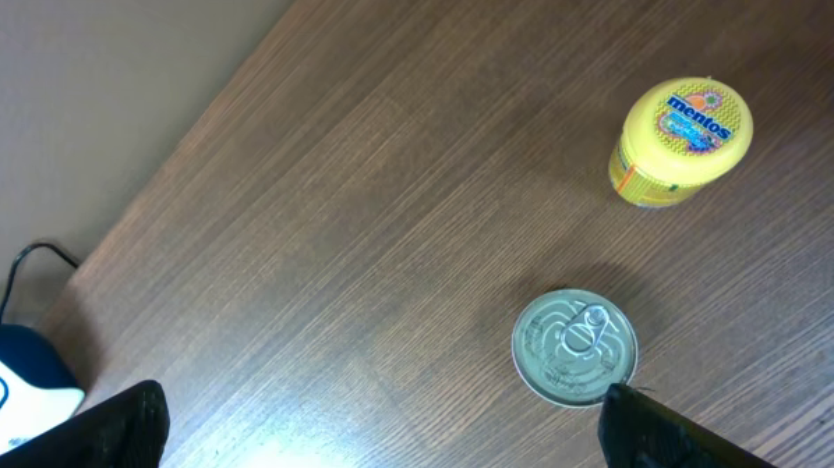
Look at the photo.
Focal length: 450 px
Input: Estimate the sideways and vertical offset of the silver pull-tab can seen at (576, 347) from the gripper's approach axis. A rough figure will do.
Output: 12 centimeters right and 11 centimeters down
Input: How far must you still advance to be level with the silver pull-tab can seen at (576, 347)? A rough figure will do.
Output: about 17 centimeters
